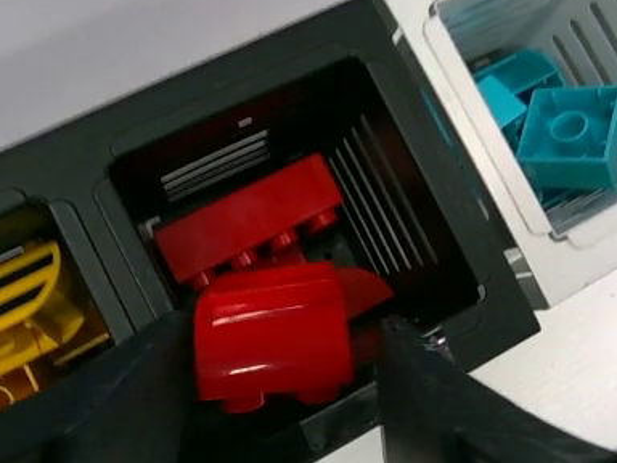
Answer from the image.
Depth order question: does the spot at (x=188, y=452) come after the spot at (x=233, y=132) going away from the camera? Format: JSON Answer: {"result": false}
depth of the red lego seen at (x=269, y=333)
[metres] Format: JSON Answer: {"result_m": 0.138}
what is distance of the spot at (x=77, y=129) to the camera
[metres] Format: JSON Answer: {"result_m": 0.158}
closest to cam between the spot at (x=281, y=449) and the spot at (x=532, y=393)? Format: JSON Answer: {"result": "spot at (x=281, y=449)"}
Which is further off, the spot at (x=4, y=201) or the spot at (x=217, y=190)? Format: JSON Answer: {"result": "spot at (x=217, y=190)"}
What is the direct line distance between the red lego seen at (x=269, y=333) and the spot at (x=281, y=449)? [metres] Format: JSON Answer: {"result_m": 0.037}
